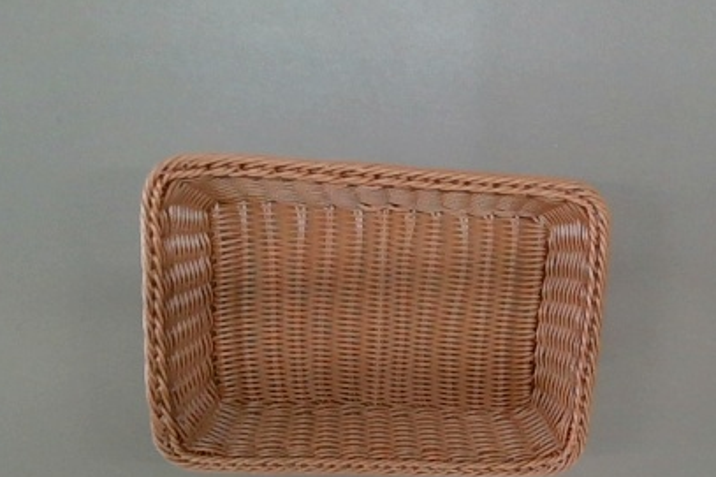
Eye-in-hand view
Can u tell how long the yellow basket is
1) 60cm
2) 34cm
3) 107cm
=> 2)
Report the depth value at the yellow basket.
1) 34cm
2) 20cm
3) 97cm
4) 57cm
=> 4)
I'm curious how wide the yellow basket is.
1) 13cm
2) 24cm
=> 2)
